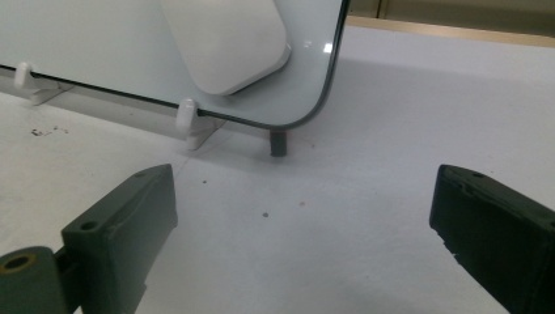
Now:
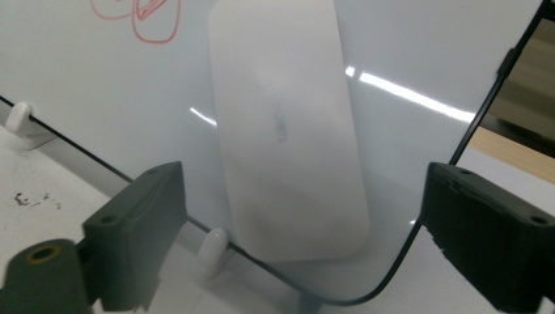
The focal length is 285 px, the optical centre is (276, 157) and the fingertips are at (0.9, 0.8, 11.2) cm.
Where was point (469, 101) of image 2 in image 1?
out of view
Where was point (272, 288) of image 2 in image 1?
[249, 146]
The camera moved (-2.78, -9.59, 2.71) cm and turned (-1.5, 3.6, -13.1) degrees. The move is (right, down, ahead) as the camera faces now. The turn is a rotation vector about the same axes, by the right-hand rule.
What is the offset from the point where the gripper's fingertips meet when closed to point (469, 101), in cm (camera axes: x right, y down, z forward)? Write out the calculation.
In image 1: out of view, so can't triangulate
Depth ≈ 12.9 cm
Right of the camera = (x - centre x) × depth / focal length = (469 - 276) × 12.9 / 285 = 8.7 cm
Down from the camera = (y - centre y) × depth / focal length = (101 - 157) × 12.9 / 285 = -2.5 cm
From the fingertips = (right, down, depth) - fingertips = (8.7, -2.5, 12.9) - (0.9, 0.8, 11.2) = (7.8, -3.3, 1.7) cm
If I closed now, would that point be between the fingertips? no
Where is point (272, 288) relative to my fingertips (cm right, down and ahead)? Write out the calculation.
In image 1: (249, 146)
Lens distortion: small
Corrected for the turn = (249, 146) rotated by (1.5, -3.6, 13.1) degrees = (235, 131)
Disparity in y = 131 - 288 = -157 px
Pixels from centre = 131 - 157 = -26 px
Depth = (focal length × move down - pixels from centre × move ahead) / disparity = (285 × (-9.59) - (-26) × 2.71) / (-157) = (-2733.15 - (-70.46)) / (-157) = -2662.69 / (-157) = 17.0 cm
Right of the camera = (x - centre x) × depth / focal length = (272 - 276) × 17.0 / 285 = -0.2 cm
Down from the camera = (y - centre y) × depth / focal length = (288 - 157) × 17.0 / 285 = 7.8 cm
From the fingertips = (right, down, depth) - fingertips = (-0.2, 7.8, 17.0) - (0.9, 0.8, 11.2) = (-1.1, 7.0, 5.8) cm
If I closed now, would that point be between the fingertips? no
